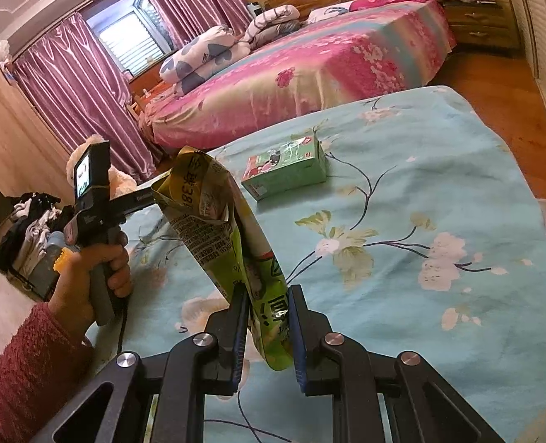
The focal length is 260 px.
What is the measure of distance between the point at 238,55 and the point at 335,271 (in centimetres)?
170.0

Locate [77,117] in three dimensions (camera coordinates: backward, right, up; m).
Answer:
(-1.681, -1.746, 0.959)

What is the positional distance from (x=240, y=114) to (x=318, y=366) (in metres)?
0.88

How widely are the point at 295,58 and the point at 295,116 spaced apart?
7.74 inches

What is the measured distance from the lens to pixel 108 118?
6.239 ft

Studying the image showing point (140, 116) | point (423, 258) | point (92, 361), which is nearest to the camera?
point (423, 258)

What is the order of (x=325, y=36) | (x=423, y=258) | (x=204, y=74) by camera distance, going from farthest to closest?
(x=204, y=74) → (x=325, y=36) → (x=423, y=258)

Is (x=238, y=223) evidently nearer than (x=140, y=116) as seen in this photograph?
Yes

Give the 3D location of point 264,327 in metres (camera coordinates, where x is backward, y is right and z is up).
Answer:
(-0.108, -0.003, -0.047)

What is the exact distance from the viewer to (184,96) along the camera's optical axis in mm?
1508

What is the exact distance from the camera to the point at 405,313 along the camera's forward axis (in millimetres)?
125

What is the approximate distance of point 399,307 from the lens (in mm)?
129

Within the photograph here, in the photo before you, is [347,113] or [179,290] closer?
[179,290]

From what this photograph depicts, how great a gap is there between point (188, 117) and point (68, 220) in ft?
3.10

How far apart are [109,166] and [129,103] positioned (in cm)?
236.1

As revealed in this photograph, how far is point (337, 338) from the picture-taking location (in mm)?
75

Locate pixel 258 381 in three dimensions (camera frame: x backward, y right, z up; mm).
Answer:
(-139, -8, -100)

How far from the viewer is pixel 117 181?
48.8 cm

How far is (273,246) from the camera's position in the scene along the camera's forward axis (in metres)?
0.21

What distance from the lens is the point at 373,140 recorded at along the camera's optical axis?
244 mm

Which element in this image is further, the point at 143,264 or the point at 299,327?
the point at 143,264

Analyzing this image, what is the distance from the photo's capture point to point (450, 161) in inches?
6.82

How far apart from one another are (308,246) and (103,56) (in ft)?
8.93
